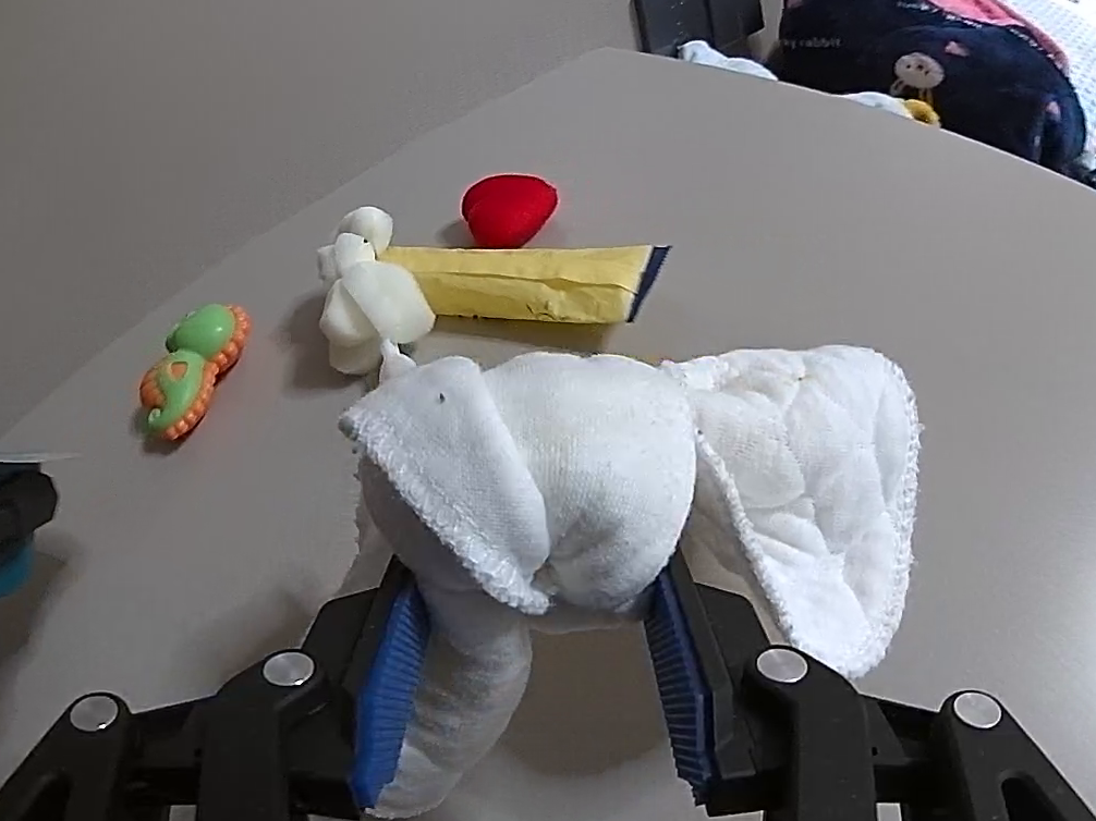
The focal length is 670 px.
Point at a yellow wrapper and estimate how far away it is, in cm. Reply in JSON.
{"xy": [562, 286], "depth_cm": 26.2}
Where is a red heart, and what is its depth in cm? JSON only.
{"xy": [508, 208], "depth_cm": 31.0}
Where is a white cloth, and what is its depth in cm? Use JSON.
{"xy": [532, 488], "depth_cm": 9.5}
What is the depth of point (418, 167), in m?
0.412
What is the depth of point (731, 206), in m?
0.307
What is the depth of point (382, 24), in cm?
38.2
